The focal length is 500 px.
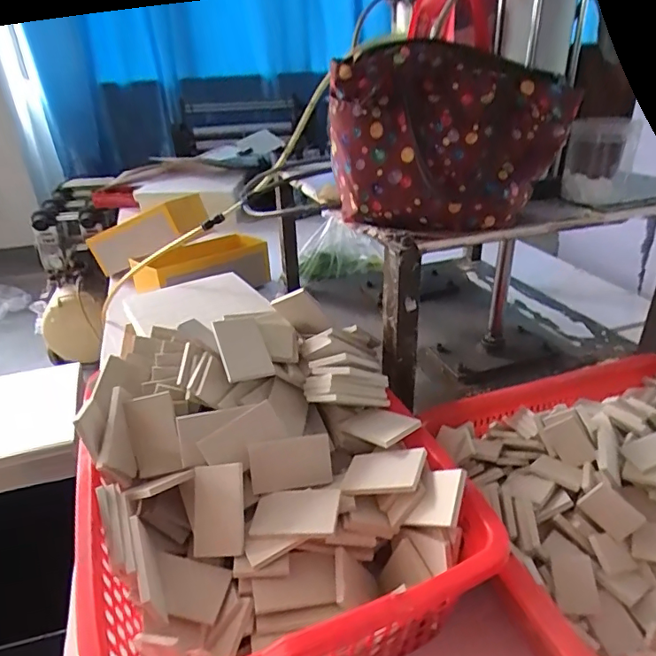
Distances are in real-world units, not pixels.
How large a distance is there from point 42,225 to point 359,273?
1601mm

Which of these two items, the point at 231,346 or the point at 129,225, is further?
the point at 129,225

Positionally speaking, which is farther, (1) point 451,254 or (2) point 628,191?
(1) point 451,254

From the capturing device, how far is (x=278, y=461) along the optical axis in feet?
1.810

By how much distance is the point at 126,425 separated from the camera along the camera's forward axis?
1.817 feet

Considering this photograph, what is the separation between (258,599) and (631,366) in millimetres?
578

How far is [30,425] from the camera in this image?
1873mm

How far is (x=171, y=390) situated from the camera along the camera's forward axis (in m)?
0.578

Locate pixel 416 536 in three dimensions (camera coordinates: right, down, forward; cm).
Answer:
(9.2, 21.6, 51.5)

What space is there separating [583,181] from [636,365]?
10.42 inches

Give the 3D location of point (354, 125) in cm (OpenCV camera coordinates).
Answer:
(3.0, -22.5, 56.3)

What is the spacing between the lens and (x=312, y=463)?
1.819ft

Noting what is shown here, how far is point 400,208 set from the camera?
0.594 metres

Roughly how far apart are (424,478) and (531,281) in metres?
0.732

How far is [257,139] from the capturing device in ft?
7.194

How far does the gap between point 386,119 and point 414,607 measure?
1.537 feet

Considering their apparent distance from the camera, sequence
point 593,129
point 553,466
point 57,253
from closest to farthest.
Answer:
point 553,466, point 593,129, point 57,253

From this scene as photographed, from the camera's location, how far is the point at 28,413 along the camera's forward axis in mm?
1829

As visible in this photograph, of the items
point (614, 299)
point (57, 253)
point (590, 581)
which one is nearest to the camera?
point (590, 581)

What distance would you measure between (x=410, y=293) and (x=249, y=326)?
0.655 ft

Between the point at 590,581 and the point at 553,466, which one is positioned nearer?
the point at 590,581

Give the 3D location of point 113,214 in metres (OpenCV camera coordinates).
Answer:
(-0.947, -0.500, 2.227)

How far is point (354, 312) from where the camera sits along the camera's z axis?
1031 mm
